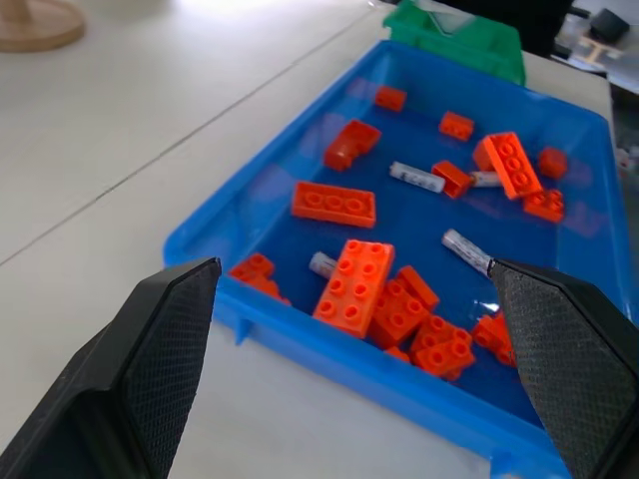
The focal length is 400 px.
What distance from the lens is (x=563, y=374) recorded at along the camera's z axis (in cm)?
7.2

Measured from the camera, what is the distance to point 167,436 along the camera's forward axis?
69mm

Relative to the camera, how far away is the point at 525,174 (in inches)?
13.19

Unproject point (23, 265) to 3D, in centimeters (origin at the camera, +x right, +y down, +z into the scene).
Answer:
(-17.6, 1.5, 23.0)

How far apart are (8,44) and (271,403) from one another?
0.43 m

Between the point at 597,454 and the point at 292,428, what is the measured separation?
0.15m

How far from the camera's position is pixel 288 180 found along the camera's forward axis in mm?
279

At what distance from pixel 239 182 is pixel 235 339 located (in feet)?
0.29

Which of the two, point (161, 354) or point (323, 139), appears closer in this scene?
point (161, 354)

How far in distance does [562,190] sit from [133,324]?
37.5 centimetres

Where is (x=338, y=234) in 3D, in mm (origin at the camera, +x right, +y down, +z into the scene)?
(13, -5, 282)

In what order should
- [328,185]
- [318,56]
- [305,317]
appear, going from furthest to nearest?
[318,56] > [328,185] > [305,317]

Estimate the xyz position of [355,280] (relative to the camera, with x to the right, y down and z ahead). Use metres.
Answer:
(0.021, 0.023, 0.229)

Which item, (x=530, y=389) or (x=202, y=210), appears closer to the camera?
(x=530, y=389)

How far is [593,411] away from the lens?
0.212ft

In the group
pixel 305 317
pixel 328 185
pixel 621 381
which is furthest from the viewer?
pixel 328 185

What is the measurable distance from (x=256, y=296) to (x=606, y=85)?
64.0 centimetres

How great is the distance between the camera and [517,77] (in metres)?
0.38

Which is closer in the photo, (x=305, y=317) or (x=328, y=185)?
(x=305, y=317)

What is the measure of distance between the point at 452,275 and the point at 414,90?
23.6 cm

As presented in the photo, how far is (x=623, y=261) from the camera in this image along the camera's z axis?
218 mm

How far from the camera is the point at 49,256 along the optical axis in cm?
23.7

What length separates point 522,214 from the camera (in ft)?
1.07
